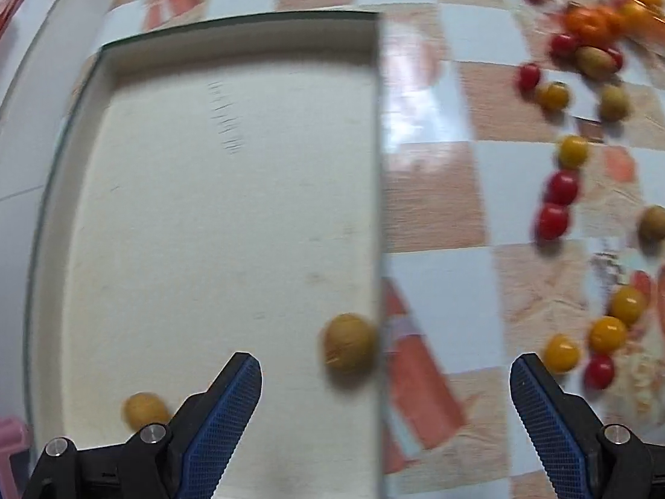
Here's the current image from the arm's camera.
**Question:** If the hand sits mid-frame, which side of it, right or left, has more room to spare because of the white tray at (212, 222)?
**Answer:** Right

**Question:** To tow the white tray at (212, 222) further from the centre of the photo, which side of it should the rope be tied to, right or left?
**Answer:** Left

